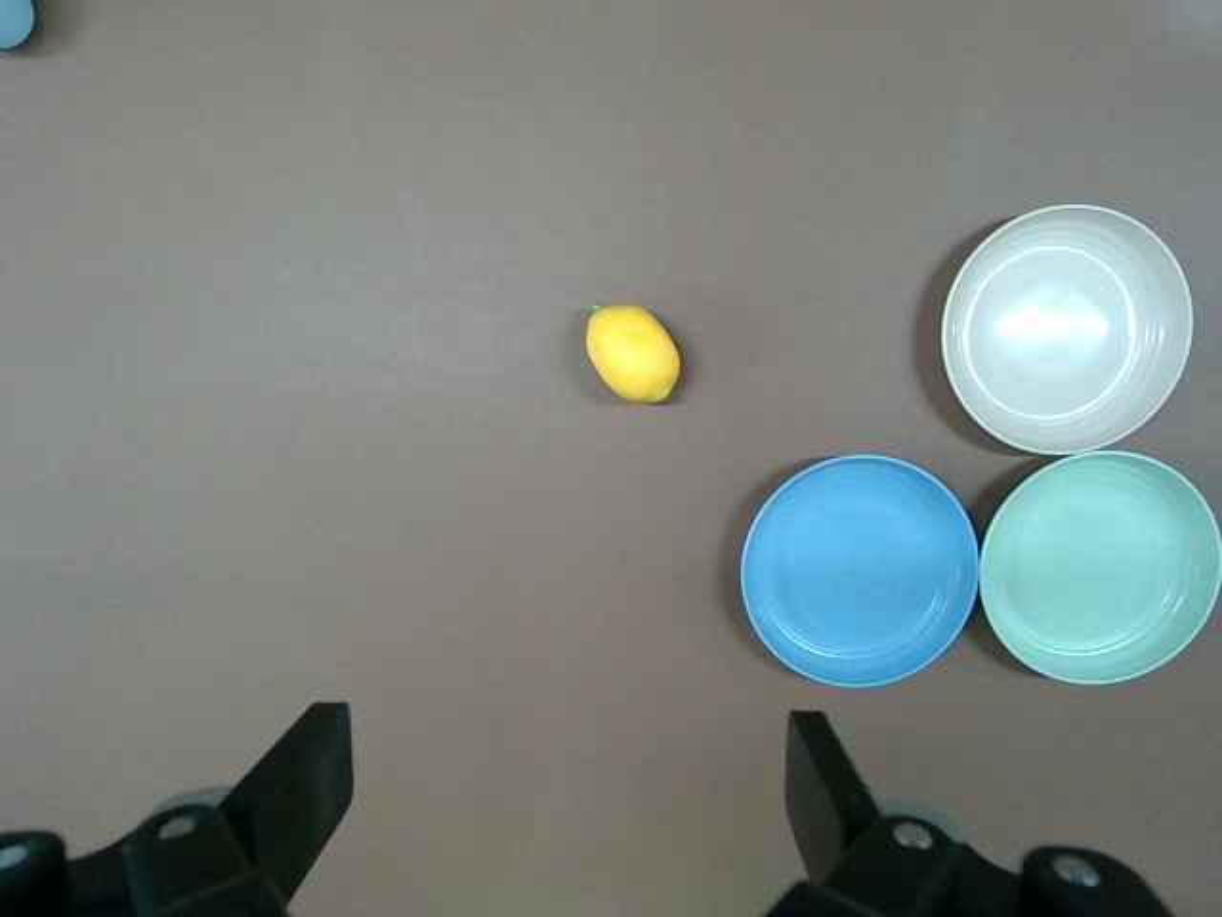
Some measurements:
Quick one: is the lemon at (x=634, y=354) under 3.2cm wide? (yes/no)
No.
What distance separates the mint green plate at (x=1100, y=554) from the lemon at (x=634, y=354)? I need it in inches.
Straight line: 17.0in.
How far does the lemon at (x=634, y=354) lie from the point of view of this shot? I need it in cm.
Estimated at 56.7cm.
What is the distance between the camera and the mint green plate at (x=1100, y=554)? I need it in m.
It's about 0.624m away.
